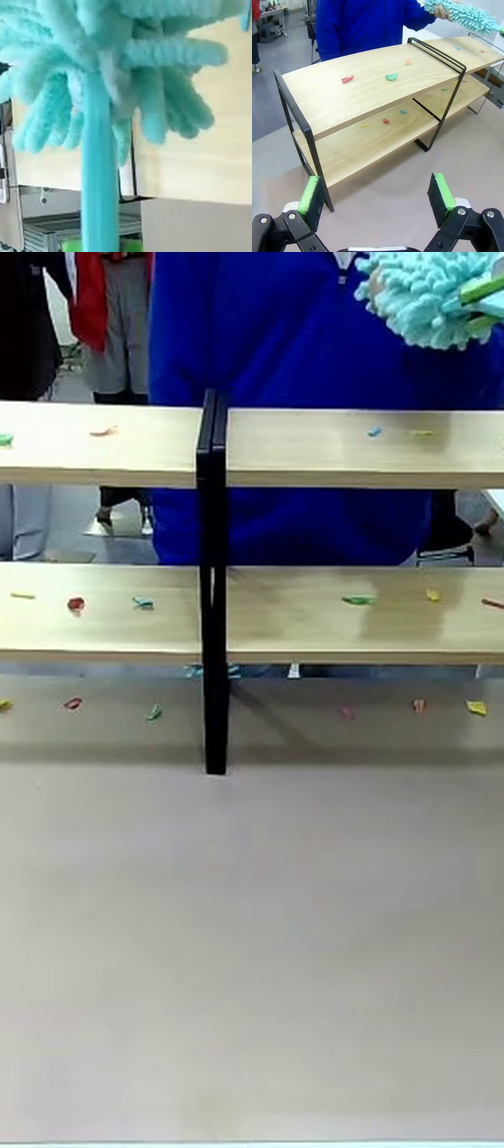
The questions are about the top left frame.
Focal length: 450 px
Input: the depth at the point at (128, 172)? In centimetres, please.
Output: 35.5 centimetres.
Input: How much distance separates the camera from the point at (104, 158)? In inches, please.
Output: 4.5 inches.
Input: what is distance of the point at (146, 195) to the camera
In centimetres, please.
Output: 34.8 centimetres.
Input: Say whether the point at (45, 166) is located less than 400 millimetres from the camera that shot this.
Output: No.
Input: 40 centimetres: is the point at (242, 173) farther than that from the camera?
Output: No.
